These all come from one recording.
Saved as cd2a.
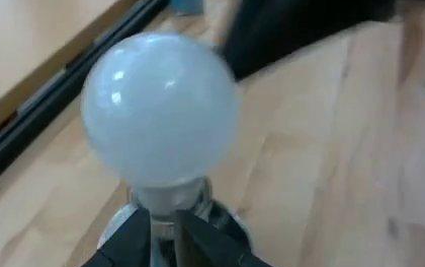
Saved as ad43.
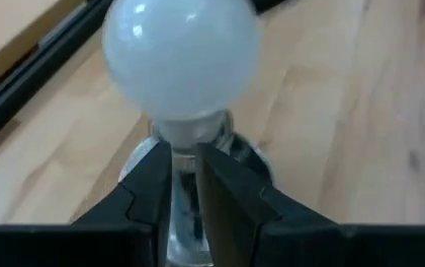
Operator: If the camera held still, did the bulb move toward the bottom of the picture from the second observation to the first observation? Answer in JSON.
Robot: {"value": "yes"}
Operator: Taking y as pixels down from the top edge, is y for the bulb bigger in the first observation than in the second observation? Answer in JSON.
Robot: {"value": "yes"}
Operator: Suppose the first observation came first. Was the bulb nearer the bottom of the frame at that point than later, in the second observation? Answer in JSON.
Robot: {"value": "yes"}
